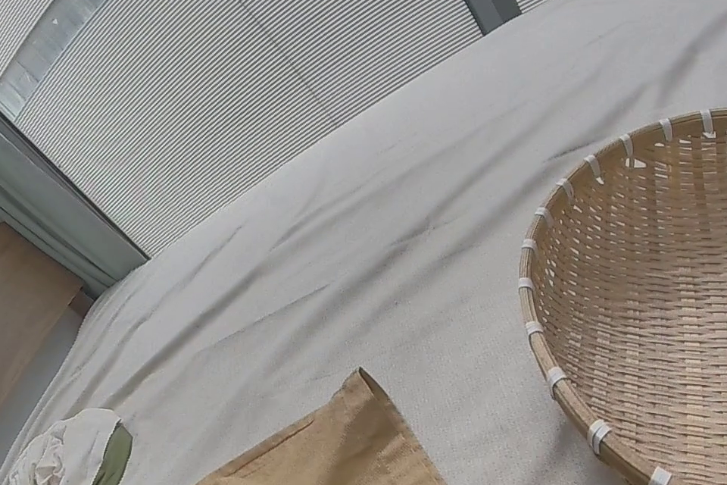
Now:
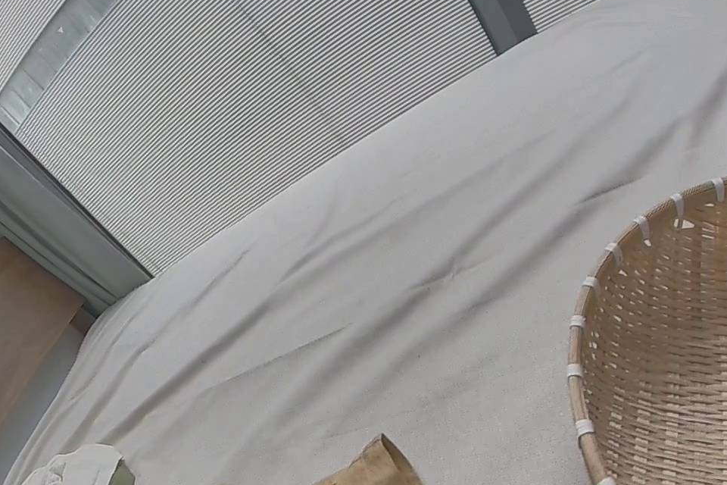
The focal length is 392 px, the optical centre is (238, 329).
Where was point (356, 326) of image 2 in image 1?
[339, 282]
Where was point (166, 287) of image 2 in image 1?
[162, 266]
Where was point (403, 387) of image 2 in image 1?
[381, 331]
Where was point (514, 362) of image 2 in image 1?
[483, 301]
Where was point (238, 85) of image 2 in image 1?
[231, 69]
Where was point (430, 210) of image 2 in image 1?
[411, 177]
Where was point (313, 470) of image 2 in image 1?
[298, 410]
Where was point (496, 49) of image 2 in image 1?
[482, 30]
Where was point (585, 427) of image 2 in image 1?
[533, 327]
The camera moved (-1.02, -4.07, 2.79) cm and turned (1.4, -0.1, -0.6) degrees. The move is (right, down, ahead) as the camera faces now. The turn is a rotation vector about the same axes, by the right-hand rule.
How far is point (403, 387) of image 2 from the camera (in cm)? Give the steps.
In image 1: (381, 331)
Lens distortion: too large to triangulate
Depth ~ 33.7 cm
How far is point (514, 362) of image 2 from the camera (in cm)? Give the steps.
In image 1: (483, 301)
Lens distortion: too large to triangulate
Depth ~ 27.2 cm
